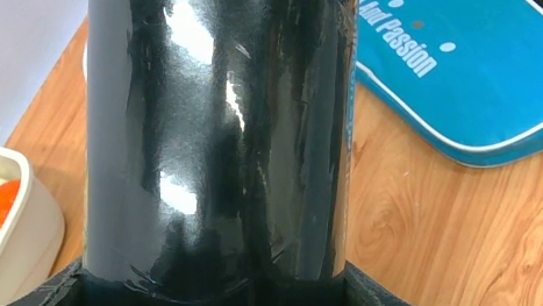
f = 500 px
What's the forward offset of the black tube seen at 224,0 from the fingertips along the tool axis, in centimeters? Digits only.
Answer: 1.0
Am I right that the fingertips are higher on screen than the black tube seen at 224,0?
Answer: no
